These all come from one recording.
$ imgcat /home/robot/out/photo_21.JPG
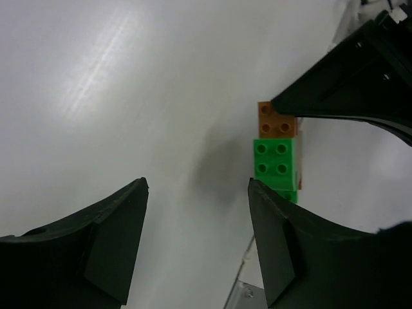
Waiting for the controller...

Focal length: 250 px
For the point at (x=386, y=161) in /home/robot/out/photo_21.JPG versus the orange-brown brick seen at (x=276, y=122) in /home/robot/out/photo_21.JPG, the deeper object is the point at (x=386, y=161) in /home/robot/out/photo_21.JPG.
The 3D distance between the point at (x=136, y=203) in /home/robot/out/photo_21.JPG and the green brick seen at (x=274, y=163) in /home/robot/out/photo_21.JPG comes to 11.5 cm.
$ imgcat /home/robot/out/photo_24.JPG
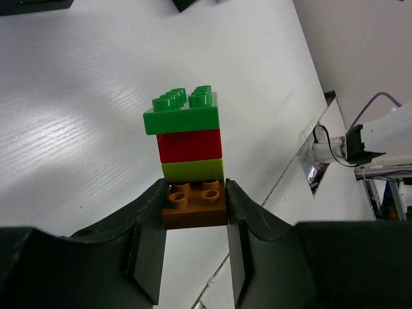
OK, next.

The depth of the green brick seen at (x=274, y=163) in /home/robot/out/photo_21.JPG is 19.8 cm.
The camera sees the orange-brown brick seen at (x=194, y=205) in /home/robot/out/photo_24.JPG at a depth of 12.3 cm.
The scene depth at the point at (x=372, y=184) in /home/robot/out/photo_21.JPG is 49.5 cm.
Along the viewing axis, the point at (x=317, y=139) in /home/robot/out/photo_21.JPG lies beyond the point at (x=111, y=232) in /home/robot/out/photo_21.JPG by 31.4 cm.
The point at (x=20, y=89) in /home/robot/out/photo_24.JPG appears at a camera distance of 24.3 cm.
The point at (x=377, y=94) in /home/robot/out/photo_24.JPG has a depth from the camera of 80.9 cm.
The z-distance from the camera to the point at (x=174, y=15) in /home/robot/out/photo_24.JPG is 40.0 cm.
